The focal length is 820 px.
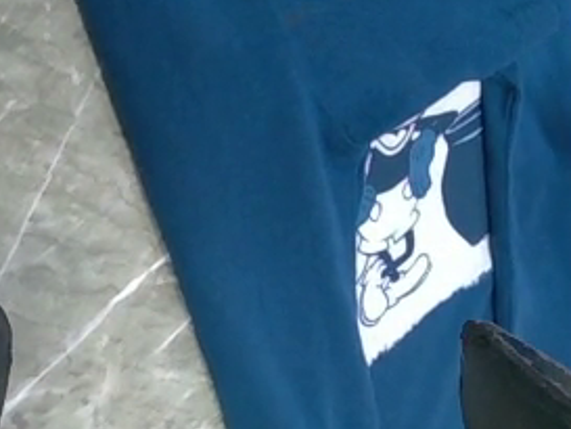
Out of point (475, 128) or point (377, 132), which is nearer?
point (377, 132)

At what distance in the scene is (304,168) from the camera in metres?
0.308

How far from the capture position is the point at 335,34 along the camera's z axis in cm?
29.8

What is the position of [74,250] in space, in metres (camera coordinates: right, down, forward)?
(-0.069, 0.012, 0.265)

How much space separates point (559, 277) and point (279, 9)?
284 millimetres

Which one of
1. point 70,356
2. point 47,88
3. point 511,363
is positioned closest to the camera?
point 511,363

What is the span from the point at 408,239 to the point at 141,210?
147 millimetres

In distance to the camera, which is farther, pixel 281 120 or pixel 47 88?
pixel 281 120

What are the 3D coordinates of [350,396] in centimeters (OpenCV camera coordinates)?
(2.9, 8.3, 37.2)

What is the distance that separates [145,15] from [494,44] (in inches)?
6.55

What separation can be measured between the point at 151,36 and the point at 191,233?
6.9 centimetres

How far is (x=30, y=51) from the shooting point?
0.236 meters

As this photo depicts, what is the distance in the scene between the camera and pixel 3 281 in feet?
0.824

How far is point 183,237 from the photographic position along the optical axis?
282 mm

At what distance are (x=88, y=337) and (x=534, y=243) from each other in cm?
27.1

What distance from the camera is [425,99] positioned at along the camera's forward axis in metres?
0.320

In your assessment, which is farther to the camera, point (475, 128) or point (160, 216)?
point (475, 128)

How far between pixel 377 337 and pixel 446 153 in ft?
0.300

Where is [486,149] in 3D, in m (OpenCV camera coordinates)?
(0.096, -0.031, 0.398)

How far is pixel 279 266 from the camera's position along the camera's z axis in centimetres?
31.5

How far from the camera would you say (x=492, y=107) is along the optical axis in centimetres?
38.4

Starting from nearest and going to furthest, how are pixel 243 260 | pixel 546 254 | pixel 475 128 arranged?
pixel 243 260
pixel 475 128
pixel 546 254

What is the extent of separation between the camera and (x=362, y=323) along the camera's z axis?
375mm
